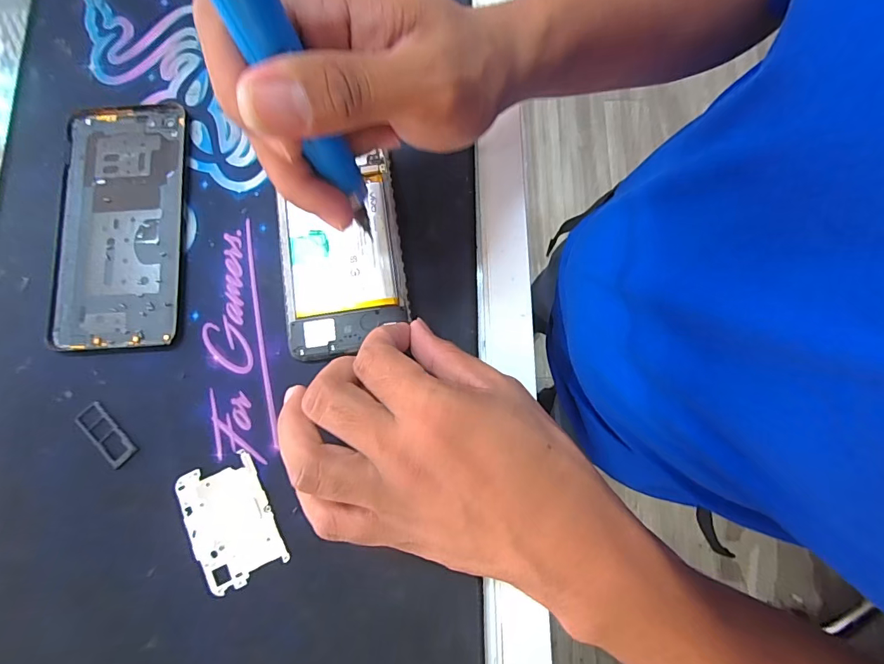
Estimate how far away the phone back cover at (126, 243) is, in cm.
27.5
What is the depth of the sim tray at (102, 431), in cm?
25.2
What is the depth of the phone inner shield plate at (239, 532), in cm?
24.4
